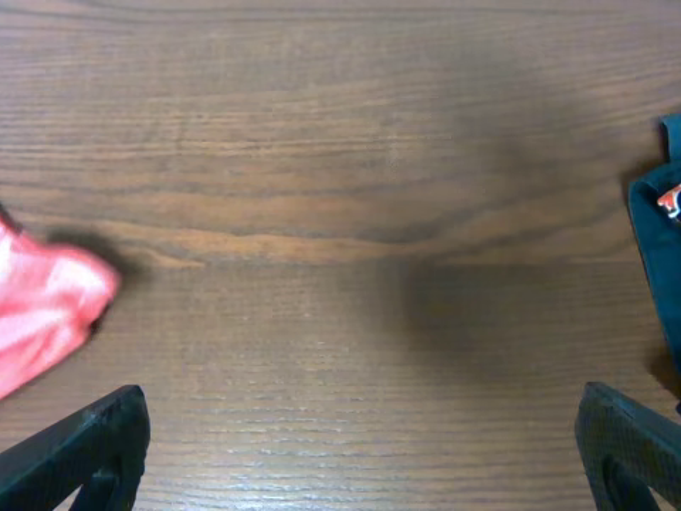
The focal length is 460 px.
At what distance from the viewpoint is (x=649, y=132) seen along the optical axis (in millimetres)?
286

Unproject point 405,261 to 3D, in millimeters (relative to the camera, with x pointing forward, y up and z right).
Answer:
(272, -4, 39)

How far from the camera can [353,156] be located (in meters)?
0.30

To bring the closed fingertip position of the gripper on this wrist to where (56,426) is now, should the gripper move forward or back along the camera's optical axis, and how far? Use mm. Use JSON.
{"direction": "back", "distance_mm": 19}

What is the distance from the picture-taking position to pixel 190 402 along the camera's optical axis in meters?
0.26

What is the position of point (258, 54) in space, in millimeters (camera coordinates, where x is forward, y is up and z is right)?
(340, 148, -59)

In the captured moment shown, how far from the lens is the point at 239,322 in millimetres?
269

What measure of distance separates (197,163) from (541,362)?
0.24m

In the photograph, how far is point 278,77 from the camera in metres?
0.33

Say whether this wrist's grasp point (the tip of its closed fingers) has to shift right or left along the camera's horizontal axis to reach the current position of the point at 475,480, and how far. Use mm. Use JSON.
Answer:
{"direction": "right", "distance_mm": 65}

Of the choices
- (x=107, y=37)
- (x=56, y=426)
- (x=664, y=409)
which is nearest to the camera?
(x=56, y=426)

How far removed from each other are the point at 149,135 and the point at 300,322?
0.17 m

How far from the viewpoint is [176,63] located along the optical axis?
0.34m

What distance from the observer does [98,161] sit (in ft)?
1.05

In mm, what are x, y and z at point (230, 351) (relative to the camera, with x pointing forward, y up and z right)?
(264, -54, -62)

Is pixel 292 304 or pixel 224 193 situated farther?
pixel 224 193

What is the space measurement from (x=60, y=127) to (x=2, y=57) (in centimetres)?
9.3

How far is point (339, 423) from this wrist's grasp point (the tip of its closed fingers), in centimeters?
15.9

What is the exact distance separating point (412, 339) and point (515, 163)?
13.1 cm

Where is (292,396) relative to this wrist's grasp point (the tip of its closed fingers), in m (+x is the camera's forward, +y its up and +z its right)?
(0.157, -0.042, -0.029)

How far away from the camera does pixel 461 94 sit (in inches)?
12.22

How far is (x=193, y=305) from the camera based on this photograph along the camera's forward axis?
276 millimetres

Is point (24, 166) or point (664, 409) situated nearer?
point (664, 409)

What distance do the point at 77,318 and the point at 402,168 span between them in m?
0.21

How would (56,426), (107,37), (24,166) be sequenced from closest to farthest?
1. (56,426)
2. (24,166)
3. (107,37)

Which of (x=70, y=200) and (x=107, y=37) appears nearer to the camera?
(x=70, y=200)

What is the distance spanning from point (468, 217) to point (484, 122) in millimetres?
71
